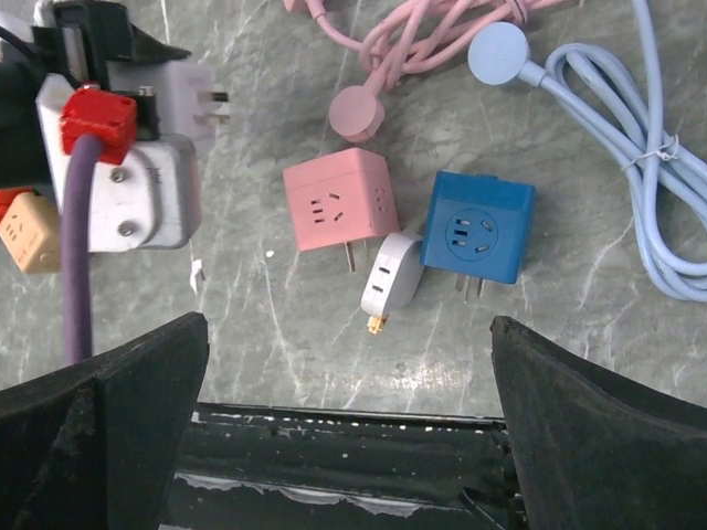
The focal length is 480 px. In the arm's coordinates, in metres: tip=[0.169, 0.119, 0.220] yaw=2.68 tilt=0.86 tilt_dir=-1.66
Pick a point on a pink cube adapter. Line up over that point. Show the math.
Pink cube adapter: at (341, 211)
Spot straight below the gripper: (458, 274)
Gap right in the image: about -0.077 m
Gap up in the image: about 0.038 m
Image right, in the arm's axes = (cos(yaw), sin(yaw)) = (cos(2.68), sin(2.68)) = (-0.895, 0.445)
Image up, in the arm's axes = (-sin(yaw), cos(yaw)) = (-0.445, -0.895)
Move = gap right * image right + gap up * image up = -0.077 * (-0.895, 0.445) + 0.038 * (-0.445, -0.895) = (0.052, -0.068) m
Goal = tip + move = (0.169, 0.119) + (0.052, -0.068) = (0.221, 0.051) m
Distance to move = sqrt(0.052^2 + (-0.068)^2) = 0.086 m
Lined up before the move (within 0.02 m)? 0.086 >= 0.02, so no
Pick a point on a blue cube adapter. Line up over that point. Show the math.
Blue cube adapter: at (476, 226)
Spot straight below the gripper: (458, 274)
Gap right in the image: about 0.011 m
Gap up in the image: about 0.028 m
Image right, in the arm's axes = (cos(yaw), sin(yaw)) = (cos(2.68), sin(2.68)) = (-0.895, 0.445)
Image up, in the arm's axes = (-sin(yaw), cos(yaw)) = (-0.445, -0.895)
Move = gap right * image right + gap up * image up = 0.011 * (-0.895, 0.445) + 0.028 * (-0.445, -0.895) = (-0.022, -0.020) m
Goal = tip + move = (0.169, 0.119) + (-0.022, -0.020) = (0.147, 0.099) m
Distance to move = sqrt((-0.022)^2 + (-0.020)^2) = 0.030 m
Lined up before the move (within 0.02 m)? 0.030 >= 0.02, so no
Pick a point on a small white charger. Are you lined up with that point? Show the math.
Small white charger: at (390, 271)
Spot straight below the gripper: (458, 274)
Gap right in the image: about -0.041 m
Gap up in the image: about 0.001 m
Image right, in the arm's axes = (cos(yaw), sin(yaw)) = (cos(2.68), sin(2.68)) = (-0.895, 0.445)
Image up, in the arm's axes = (-sin(yaw), cos(yaw)) = (-0.445, -0.895)
Move = gap right * image right + gap up * image up = -0.041 * (-0.895, 0.445) + 0.001 * (-0.445, -0.895) = (0.036, -0.019) m
Goal = tip + move = (0.169, 0.119) + (0.036, -0.019) = (0.205, 0.100) m
Distance to move = sqrt(0.036^2 + (-0.019)^2) = 0.041 m
Lined up (within 0.02 m)? 0.041 >= 0.02, so no
